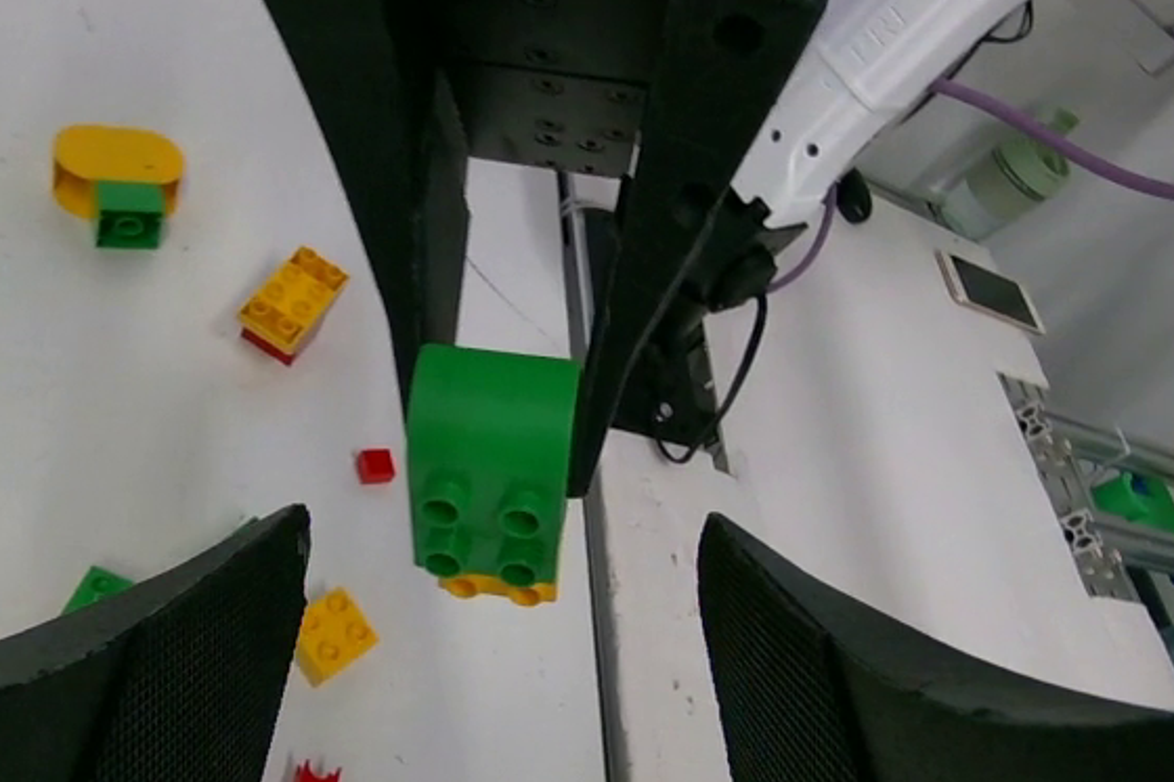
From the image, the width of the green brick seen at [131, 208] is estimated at 3.5 centimeters.
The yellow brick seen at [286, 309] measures 3.2 centimeters across.
